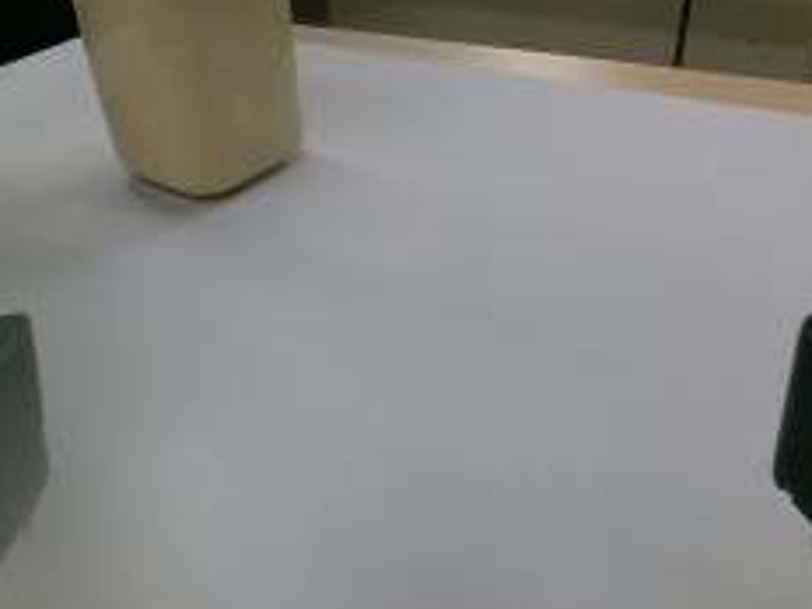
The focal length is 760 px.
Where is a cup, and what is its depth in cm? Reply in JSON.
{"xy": [187, 26], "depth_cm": 32.9}
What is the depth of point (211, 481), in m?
0.23
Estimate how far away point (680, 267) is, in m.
0.29
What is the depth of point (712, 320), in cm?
26.2
